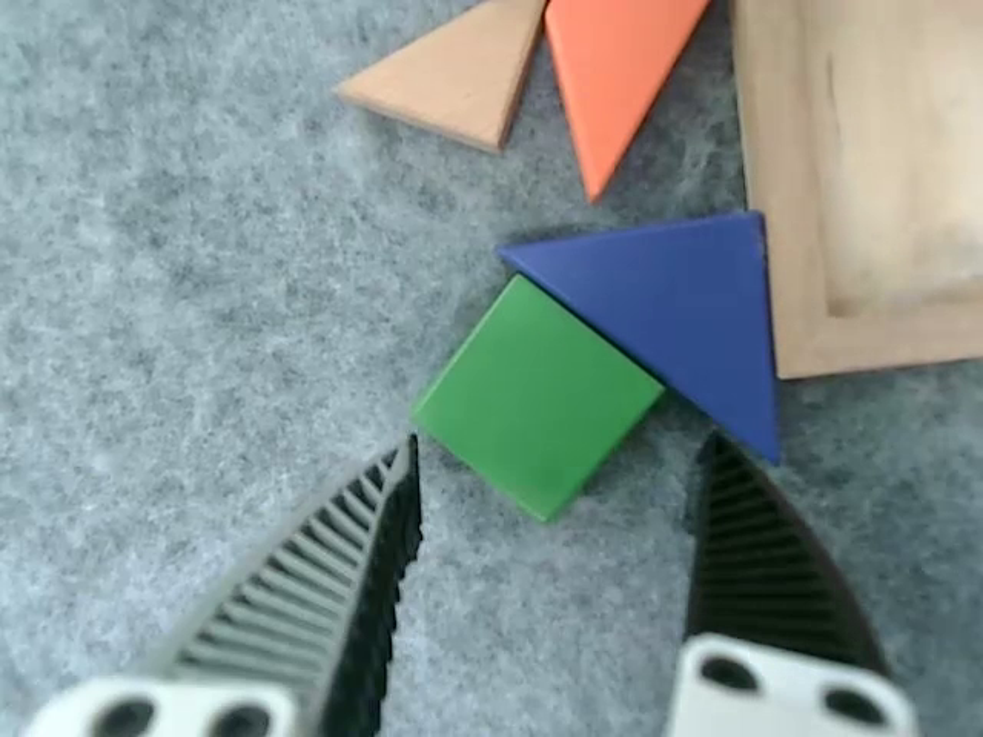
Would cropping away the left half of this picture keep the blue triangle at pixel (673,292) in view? yes
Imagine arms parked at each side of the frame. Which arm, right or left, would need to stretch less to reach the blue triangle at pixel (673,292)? right
